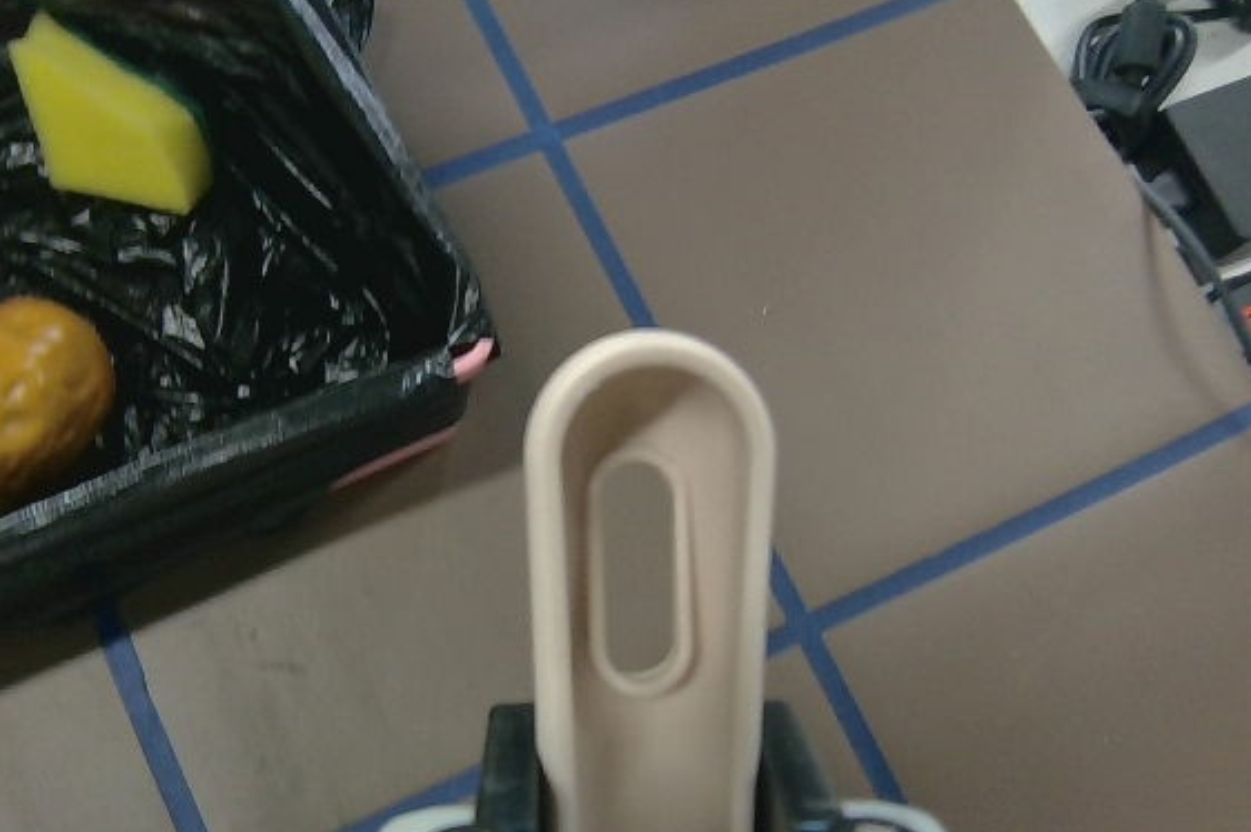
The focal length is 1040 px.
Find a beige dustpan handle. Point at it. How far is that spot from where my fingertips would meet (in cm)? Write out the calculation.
Where the fingertips would meet: pixel (644, 752), depth ≈ 15.9 cm
Beige dustpan handle: pixel (648, 753), depth ≈ 15.6 cm
Ahead = object depth - fingertip depth = 15.6 - 15.9 = -0.3 cm
Right of the fingertips ≈ 0.0 cm
Down from the fingertips ≈ -0.1 cm
Total distance = √(ahead² + right² + down²) = √((-0.3)² + 0.0² + (-0.1)²) = 0.3 cm
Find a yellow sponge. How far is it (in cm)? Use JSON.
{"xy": [119, 141], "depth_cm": 38.7}
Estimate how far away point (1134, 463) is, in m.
0.44
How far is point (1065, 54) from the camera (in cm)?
56.2
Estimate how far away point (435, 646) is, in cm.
39.6
